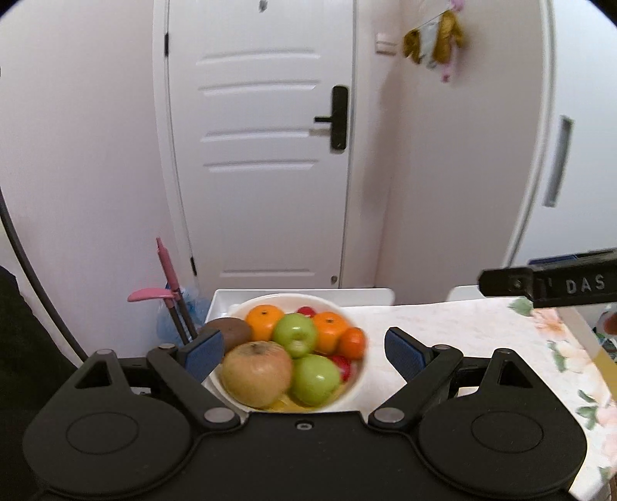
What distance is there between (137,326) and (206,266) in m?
0.568

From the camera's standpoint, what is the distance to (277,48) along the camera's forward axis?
2.931 ft

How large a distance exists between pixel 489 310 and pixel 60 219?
3.196ft

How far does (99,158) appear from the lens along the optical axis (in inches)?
26.22

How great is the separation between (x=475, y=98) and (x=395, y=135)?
0.602m

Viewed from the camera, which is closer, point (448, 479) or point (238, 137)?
point (448, 479)

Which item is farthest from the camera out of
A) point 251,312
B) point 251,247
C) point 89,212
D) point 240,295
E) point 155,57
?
point 251,247

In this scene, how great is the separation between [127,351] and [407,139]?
130.2cm

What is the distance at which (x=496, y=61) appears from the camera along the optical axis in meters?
0.395

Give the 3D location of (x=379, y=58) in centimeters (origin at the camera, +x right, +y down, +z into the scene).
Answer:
(30.4, -84.8, 91.5)

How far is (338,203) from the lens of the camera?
1283 millimetres

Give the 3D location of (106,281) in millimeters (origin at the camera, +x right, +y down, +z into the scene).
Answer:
(-625, 46, 751)

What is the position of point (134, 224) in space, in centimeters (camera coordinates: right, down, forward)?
(-63.5, -16.1, 92.9)

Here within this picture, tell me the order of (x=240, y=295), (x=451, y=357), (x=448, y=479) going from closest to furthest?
1. (x=448, y=479)
2. (x=451, y=357)
3. (x=240, y=295)

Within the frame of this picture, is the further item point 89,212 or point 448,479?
point 89,212

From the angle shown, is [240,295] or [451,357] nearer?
[451,357]

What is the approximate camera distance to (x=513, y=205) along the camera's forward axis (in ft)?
1.518

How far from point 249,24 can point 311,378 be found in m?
1.228

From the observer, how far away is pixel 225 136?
1.090 m

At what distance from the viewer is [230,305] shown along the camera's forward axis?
43.2 centimetres

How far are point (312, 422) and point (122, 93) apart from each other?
1.107m

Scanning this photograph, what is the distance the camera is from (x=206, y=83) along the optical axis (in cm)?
95.2

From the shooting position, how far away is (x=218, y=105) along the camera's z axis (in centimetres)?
101.3
